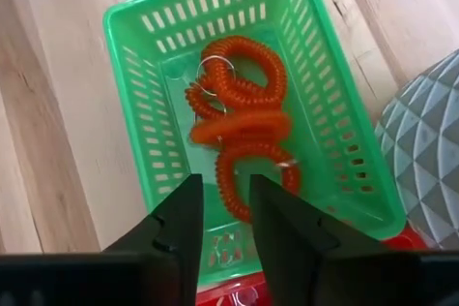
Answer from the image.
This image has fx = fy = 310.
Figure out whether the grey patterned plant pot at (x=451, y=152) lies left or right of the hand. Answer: right
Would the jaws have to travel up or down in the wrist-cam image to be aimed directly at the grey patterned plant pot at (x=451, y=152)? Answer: up
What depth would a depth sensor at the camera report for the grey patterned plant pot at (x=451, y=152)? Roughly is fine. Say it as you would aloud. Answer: one hundred seven millimetres
